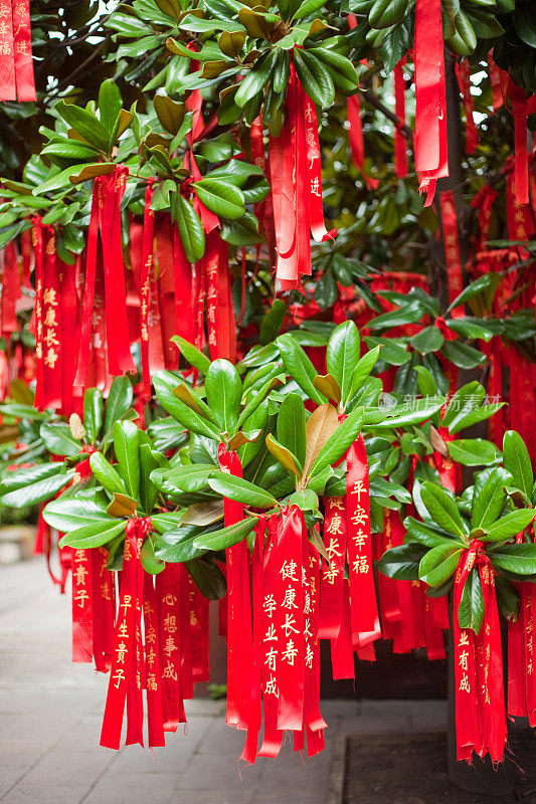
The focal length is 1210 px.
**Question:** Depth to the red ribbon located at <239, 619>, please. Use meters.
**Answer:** Approx. 1.703m.

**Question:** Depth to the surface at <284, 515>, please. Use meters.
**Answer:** Approx. 1.649m.

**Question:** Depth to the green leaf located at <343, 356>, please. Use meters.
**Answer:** Approx. 1.763m.

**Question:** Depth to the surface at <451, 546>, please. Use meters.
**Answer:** Approx. 1.793m.

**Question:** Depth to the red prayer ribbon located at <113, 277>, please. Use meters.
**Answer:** Approx. 1.893m.

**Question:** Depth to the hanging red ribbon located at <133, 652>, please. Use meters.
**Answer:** Approx. 1.801m.

